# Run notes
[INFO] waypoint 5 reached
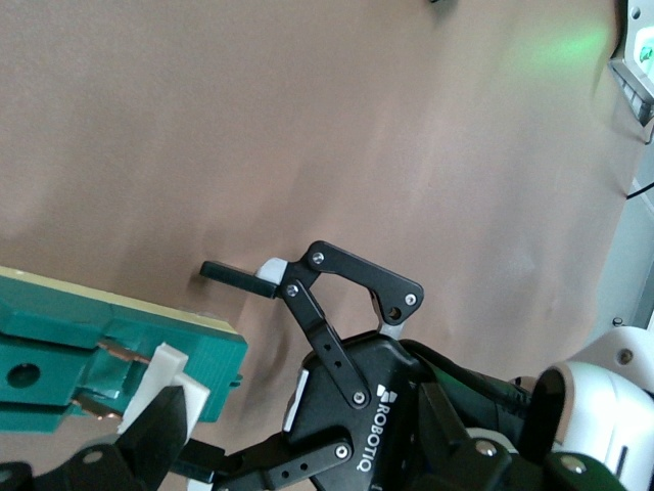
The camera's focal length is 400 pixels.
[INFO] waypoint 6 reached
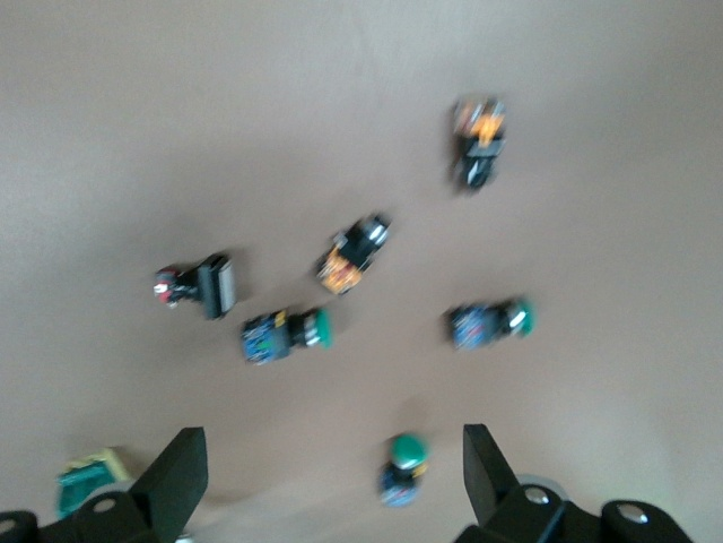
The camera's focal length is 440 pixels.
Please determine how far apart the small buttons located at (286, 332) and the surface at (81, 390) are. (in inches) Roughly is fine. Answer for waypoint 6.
8in
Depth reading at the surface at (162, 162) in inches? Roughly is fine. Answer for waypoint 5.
7in
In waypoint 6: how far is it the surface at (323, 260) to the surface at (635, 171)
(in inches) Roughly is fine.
12in
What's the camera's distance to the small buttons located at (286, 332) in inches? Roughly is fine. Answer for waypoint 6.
15in
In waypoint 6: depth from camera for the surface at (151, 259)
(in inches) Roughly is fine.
15in
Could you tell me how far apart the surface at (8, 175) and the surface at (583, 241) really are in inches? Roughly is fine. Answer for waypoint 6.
20in
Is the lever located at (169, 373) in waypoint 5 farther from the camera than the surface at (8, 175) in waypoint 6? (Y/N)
N
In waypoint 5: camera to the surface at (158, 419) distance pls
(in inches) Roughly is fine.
5in
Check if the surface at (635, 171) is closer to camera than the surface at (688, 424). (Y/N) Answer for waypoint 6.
Y
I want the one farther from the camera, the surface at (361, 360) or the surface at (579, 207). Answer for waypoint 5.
the surface at (579, 207)
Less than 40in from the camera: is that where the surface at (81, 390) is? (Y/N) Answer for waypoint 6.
Y
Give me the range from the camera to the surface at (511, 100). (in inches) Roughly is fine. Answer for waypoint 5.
14in
